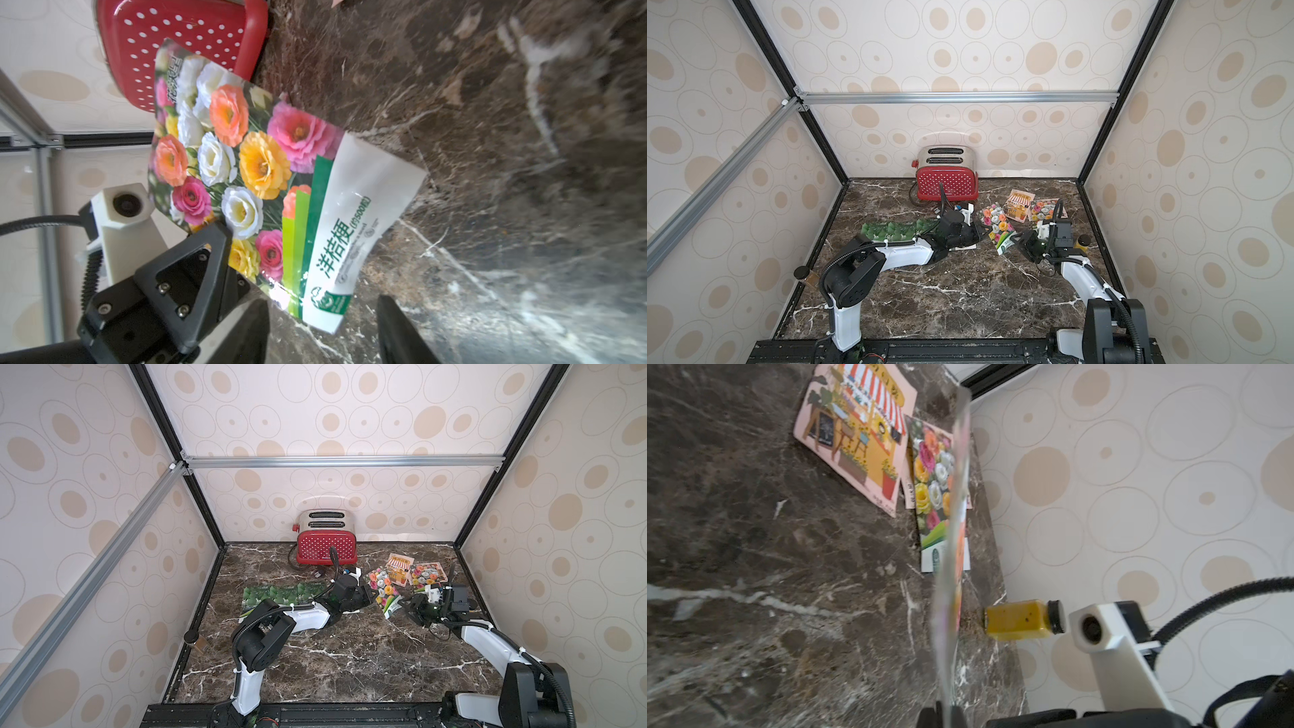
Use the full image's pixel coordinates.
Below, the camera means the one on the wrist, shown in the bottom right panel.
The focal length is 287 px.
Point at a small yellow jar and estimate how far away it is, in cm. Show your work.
Pixel: (1018, 620)
Edge pixels: (1022, 602), (1026, 638)
Size in the image = √((1026 - 1022)² + (638 - 602)²) = 36 px
Real size ≈ 4.9 cm
Depth = focal length · real size / size in the image = 287 · 4.9 / 36 = 39.1 cm
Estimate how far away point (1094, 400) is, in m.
0.509
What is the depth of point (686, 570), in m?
0.145
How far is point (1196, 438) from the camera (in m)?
0.444
